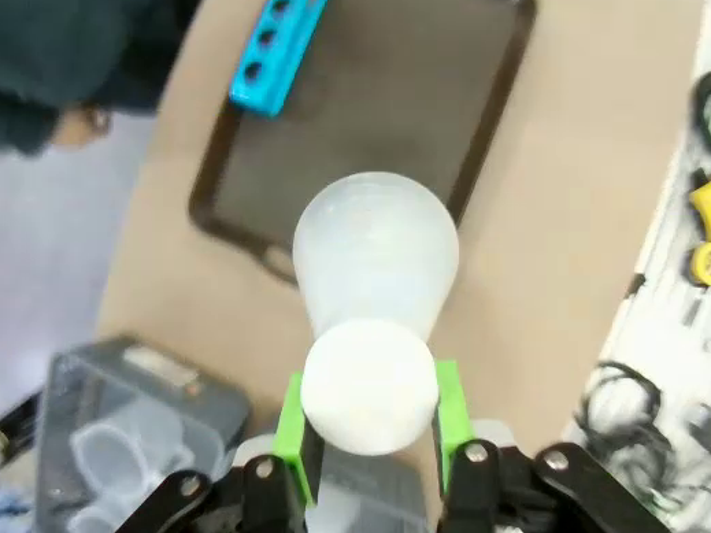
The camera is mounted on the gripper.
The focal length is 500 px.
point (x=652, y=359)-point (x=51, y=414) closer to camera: Point (x=51, y=414)
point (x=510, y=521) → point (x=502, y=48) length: 20.6 in
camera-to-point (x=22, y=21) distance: 15.0 in
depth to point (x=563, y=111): 20.1 in
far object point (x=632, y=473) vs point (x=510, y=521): Point (x=632, y=473)
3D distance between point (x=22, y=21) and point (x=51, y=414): 17.4 in
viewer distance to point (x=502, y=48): 19.9 in
